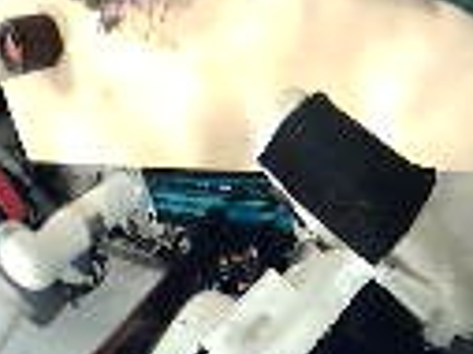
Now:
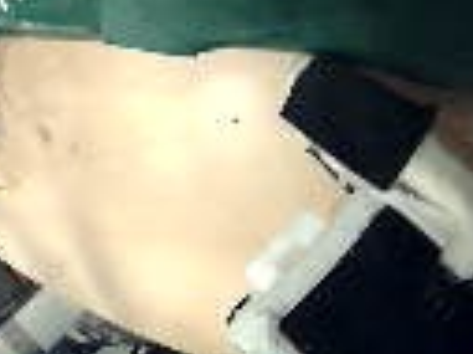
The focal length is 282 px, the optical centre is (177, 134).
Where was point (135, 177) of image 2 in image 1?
[310, 19]
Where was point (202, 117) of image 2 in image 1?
out of view
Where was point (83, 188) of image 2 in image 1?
[267, 30]
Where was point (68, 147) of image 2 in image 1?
[268, 6]
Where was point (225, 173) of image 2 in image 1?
[354, 15]
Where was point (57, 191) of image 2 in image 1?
[238, 37]
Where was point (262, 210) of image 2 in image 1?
[366, 30]
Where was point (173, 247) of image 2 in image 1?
[317, 58]
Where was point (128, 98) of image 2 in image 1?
out of view
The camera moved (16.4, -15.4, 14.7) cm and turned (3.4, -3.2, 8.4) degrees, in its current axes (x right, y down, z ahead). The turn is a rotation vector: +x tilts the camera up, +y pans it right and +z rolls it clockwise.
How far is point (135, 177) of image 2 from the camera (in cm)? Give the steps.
In image 1: (310, 19)
Lens distortion: too large to triangulate
Depth by eye ≈ 13.5 cm
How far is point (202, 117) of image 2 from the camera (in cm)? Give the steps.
In image 1: out of view, so can't triangulate
Depth by eye ≈ 9.9 cm
